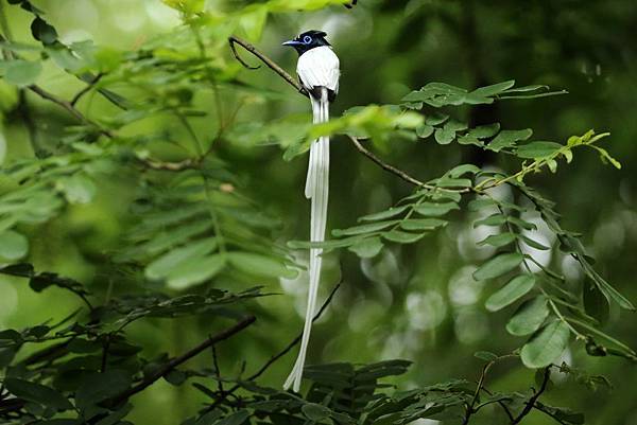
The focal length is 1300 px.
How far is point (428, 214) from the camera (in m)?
1.330
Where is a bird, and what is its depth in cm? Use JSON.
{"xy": [315, 186], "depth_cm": 138.1}
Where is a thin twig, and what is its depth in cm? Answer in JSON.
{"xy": [305, 93], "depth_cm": 144.3}
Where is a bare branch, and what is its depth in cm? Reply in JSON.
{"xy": [184, 358], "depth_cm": 167.9}
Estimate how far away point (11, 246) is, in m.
1.173
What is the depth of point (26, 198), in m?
1.205
